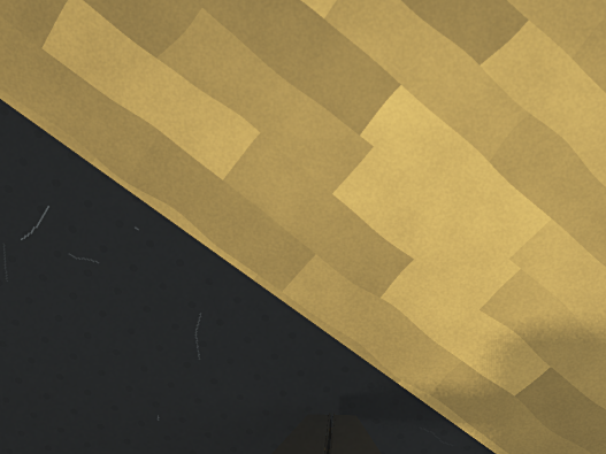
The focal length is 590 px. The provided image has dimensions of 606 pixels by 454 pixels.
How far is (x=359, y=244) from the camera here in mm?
148

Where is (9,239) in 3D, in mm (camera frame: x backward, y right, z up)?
(-163, -76, -3)

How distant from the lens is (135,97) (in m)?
0.142

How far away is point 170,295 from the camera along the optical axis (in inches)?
6.43

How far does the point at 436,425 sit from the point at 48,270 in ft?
0.381

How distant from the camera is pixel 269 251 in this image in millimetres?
153

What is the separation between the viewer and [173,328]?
0.167 metres

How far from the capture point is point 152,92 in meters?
0.141

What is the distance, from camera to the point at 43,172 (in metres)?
0.154

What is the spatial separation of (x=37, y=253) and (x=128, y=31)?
6.6 cm

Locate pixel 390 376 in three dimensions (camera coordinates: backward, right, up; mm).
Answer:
(-163, 25, -42)

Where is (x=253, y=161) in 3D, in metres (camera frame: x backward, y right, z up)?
(-0.144, -0.012, 0.016)

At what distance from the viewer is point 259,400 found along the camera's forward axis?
0.570 ft

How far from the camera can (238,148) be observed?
0.143 m
